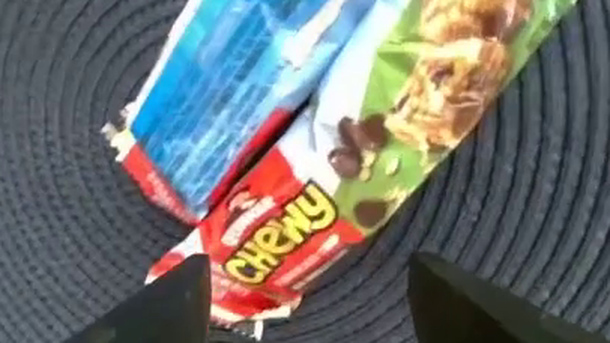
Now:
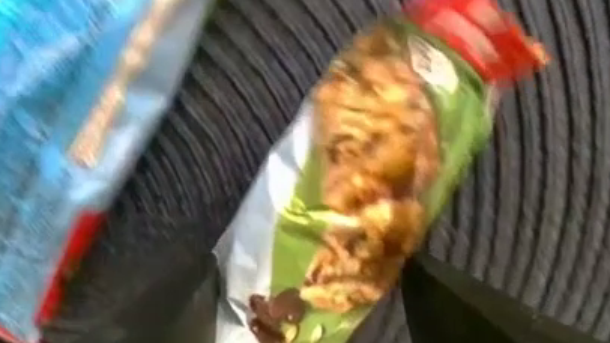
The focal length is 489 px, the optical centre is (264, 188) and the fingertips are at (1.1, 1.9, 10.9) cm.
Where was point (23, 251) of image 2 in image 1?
[224, 129]
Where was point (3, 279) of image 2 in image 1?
[199, 151]
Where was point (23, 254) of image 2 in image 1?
[223, 131]
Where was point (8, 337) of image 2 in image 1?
[179, 212]
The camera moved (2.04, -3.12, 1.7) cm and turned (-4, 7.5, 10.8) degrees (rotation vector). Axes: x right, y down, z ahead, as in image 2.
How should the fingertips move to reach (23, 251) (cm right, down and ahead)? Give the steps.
In image 1: (224, 129)
Lens distortion: small
Without the rotation = (224, 129) rotated by (4, -7.5, -10.8) degrees = (144, 108)
Disparity in y = 108 − 251 = -143 px
Pixels from centre = 108 − 188 = -80 px
Depth = (focal length × move down − pixels from centre × move ahead) / disparity = (489 × (-3.12) − (-80) × 1.7) / (-143) = (-1525.68 − (-136)) / (-143) = -1389.68 / (-143) = 9.7 cm
Right of the camera = (x − centre x) × depth / focal length = (23 − 264) × 9.7 / 489 = -4.8 cm
Down from the camera = (y − centre y) × depth / focal length = (251 − 188) × 9.7 / 489 = 1.2 cm
From the fingertips = (right, down, depth) − fingertips = (-4.8, 1.2, 9.7) − (1.1, 1.9, 10.9) = (-5.9, -0.7, -1.2) cm
Between the fingers? no
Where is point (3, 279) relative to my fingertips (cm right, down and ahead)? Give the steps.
In image 1: (199, 151)
Lens distortion: small
Without the rotation = (199, 151) rotated by (4, -7.5, -10.8) degrees = (123, 135)
Disparity in y = 135 − 279 = -144 px
Pixels from centre = 135 − 188 = -53 px
Depth = (focal length × move down − pixels from centre × move ahead) / disparity = (489 × (-3.12) − (-53) × 1.7) / (-144) = (-1525.68 − (-90.1)) / (-144) = -1435.58 / (-144) = 10.0 cm
Right of the camera = (x − centre x) × depth / focal length = (3 − 264) × 10.0 / 489 = -5.3 cm
Down from the camera = (y − centre y) × depth / focal length = (279 − 188) × 10.0 / 489 = 1.9 cm
From the fingertips = (right, down, depth) − fingertips = (-5.3, 1.9, 10.0) − (1.1, 1.9, 10.9) = (-6.4, 0.0, -0.9) cm
Between the fingers? no
